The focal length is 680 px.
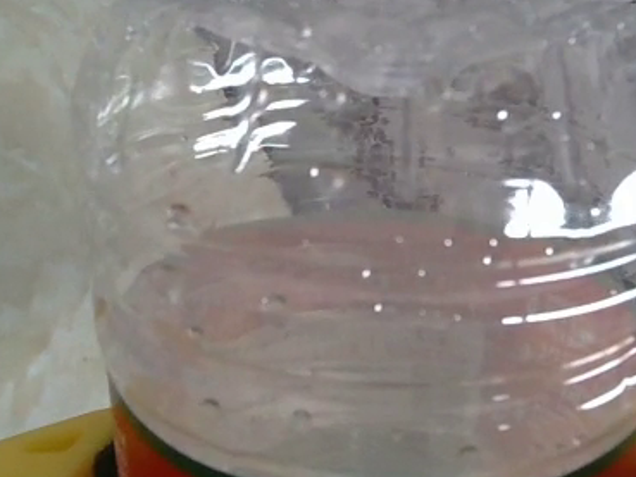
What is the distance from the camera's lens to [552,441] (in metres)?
0.064

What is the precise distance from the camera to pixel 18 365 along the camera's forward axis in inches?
13.72

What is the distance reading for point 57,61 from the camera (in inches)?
17.64

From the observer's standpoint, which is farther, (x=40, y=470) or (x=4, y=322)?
(x=4, y=322)

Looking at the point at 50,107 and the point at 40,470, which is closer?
the point at 40,470

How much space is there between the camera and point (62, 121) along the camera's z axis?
1.418ft

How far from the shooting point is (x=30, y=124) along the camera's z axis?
0.411m

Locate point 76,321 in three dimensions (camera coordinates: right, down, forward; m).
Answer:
(-0.132, 0.045, 0.387)

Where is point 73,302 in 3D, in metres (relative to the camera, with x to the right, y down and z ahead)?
(-0.135, 0.035, 0.389)

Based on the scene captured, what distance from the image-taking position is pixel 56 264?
15.33 inches

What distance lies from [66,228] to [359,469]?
376 millimetres

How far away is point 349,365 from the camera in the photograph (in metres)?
0.063

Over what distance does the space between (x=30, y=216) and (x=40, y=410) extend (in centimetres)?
10.7

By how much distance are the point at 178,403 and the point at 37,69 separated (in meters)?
0.417

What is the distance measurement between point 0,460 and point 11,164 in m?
0.343

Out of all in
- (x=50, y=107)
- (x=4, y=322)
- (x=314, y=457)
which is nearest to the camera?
(x=314, y=457)

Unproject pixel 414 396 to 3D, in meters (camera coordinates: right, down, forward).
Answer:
(0.009, 0.014, 0.062)

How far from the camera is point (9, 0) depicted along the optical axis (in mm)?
432

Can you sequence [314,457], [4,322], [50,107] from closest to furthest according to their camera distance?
[314,457]
[4,322]
[50,107]

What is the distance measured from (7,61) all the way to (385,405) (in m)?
0.418

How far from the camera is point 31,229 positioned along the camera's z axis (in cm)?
38.5
